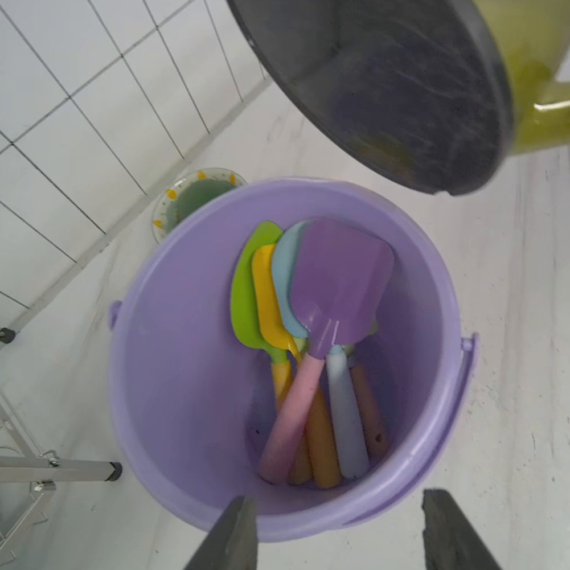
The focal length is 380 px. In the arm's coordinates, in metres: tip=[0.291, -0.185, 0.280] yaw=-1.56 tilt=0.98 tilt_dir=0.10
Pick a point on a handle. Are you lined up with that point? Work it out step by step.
Handle: pixel (278, 454)
Spot straight below the gripper: (352, 511)
Gap right in the picture ~ -0.064 m
Gap up in the picture ~ 0.038 m
Picture right, in the arm's axes = (cos(yaw), sin(yaw)) = (cos(-1.56), sin(-1.56)) = (0.011, -1.000)
Picture up, in the arm's axes = (-sin(yaw), cos(yaw)) = (1.000, 0.011)
Move = gap right * picture right + gap up * picture up = -0.064 * (0.011, -1.000) + 0.038 * (1.000, 0.011) = (0.037, 0.064) m
Goal = tip + move = (0.291, -0.185) + (0.037, 0.064) = (0.328, -0.121) m
Length of the move = sqrt(0.037**2 + 0.064**2) = 0.074 m
Lined up (within 0.02 m)? 0.074 >= 0.02, so no
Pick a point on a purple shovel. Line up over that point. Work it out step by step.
Purple shovel: pixel (347, 262)
Spot straight below the gripper: (352, 511)
Gap right in the picture ~ 0.000 m
Gap up in the picture ~ 0.143 m
Picture right, in the arm's axes = (cos(yaw), sin(yaw)) = (cos(-1.56), sin(-1.56)) = (0.011, -1.000)
Picture up, in the arm's axes = (-sin(yaw), cos(yaw)) = (1.000, 0.011)
Move = gap right * picture right + gap up * picture up = 0.000 * (0.011, -1.000) + 0.143 * (1.000, 0.011) = (0.143, 0.002) m
Goal = tip + move = (0.291, -0.185) + (0.143, 0.002) = (0.434, -0.183) m
Length of the move = sqrt(0.143**2 + 0.002**2) = 0.143 m
Lined up to begin with (within 0.02 m)? 0.143 >= 0.02, so no
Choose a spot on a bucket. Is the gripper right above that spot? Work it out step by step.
Bucket: pixel (191, 385)
Spot straight below the gripper: (352, 511)
Gap right in the picture ~ -0.119 m
Gap up in the picture ~ 0.076 m
Picture right, in the arm's axes = (cos(yaw), sin(yaw)) = (cos(-1.56), sin(-1.56)) = (0.011, -1.000)
Picture up, in the arm's axes = (-sin(yaw), cos(yaw)) = (1.000, 0.011)
Move = gap right * picture right + gap up * picture up = -0.119 * (0.011, -1.000) + 0.076 * (1.000, 0.011) = (0.075, 0.120) m
Goal = tip + move = (0.291, -0.185) + (0.075, 0.120) = (0.366, -0.065) m
Length of the move = sqrt(0.075**2 + 0.120**2) = 0.142 m
Lined up (within 0.02 m)? 0.142 >= 0.02, so no
